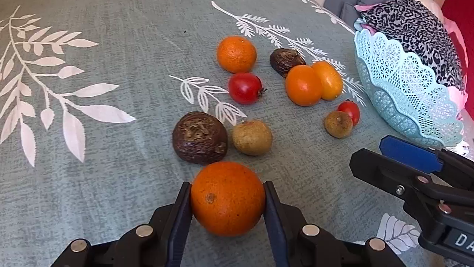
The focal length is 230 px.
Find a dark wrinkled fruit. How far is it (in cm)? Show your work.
Pixel: (200, 137)
Edge pixels: (172, 138), (227, 138)
Span in pixels = 227 - 172 = 55 px
Actual span: about 3.6 cm
Distance from the camera = focal length * actual span / span in pixels = 230 * 3.6 / 55 = 15.1 cm
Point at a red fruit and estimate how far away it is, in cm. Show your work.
Pixel: (244, 87)
Edge pixels: (231, 76), (258, 98)
Span in pixels = sqrt((258 - 231)^2 + (98 - 76)^2) = 35 px
Actual span: about 2.9 cm
Distance from the camera = focal length * actual span / span in pixels = 230 * 2.9 / 35 = 19.1 cm
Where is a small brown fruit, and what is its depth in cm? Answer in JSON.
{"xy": [338, 125], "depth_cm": 18.8}
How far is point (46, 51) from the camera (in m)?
0.184
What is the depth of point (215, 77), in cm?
21.2
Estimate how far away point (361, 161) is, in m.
0.119
